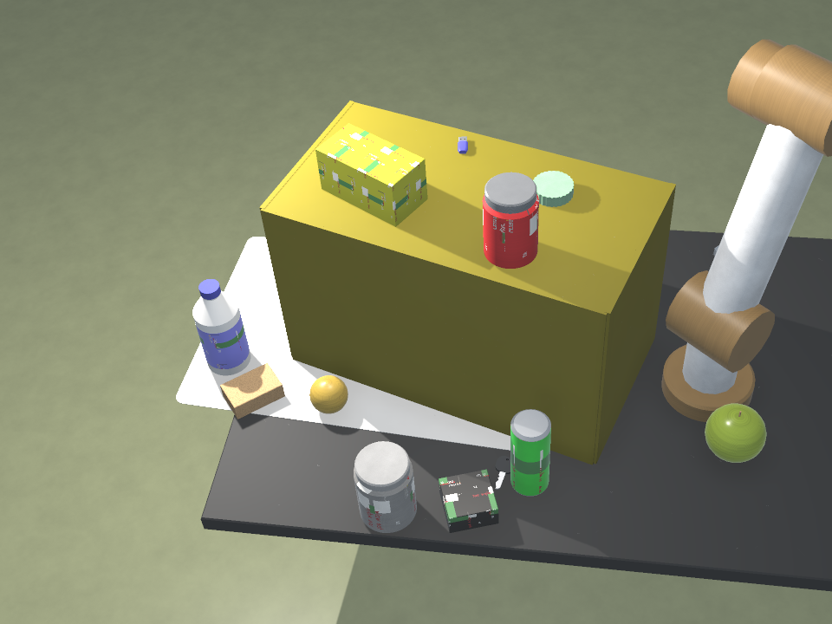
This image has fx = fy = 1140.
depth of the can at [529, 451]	4.9 feet
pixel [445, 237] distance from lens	4.9 feet
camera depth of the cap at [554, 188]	5.0 feet
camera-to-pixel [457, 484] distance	5.1 feet
